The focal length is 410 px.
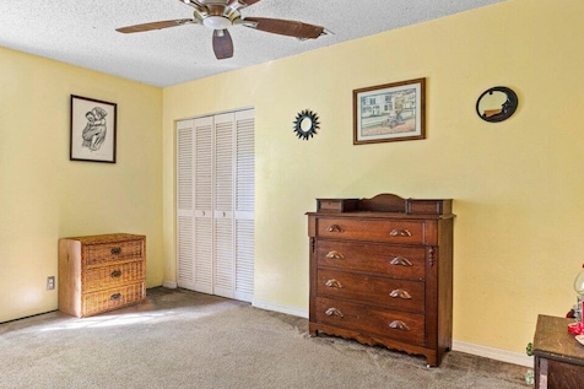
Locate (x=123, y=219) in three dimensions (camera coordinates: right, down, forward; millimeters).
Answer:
(-1875, 272, 4348)

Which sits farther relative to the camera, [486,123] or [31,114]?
[31,114]

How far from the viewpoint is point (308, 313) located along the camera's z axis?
352 cm

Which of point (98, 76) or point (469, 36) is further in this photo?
point (98, 76)

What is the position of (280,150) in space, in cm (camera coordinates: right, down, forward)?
(-12, -42, 386)

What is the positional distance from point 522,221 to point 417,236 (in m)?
0.68

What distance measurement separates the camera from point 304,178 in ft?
12.2

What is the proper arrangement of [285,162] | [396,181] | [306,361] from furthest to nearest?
[285,162] > [396,181] > [306,361]

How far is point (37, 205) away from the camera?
3.53 meters

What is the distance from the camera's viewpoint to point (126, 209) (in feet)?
14.4

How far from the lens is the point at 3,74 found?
3.28m

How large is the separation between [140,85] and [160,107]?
0.35m

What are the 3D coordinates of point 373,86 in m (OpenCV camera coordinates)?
(0.64, -0.86, 3.34)

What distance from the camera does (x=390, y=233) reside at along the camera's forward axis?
284 cm

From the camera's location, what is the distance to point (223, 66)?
4.05 metres

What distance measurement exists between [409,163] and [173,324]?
232 cm

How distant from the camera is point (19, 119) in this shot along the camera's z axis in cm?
340

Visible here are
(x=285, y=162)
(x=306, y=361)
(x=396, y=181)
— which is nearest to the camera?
(x=306, y=361)

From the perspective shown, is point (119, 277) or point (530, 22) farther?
point (119, 277)

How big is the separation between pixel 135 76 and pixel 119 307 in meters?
2.42

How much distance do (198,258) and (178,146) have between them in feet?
4.38

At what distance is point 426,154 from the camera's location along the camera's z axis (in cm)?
313

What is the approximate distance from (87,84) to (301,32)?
8.60 feet
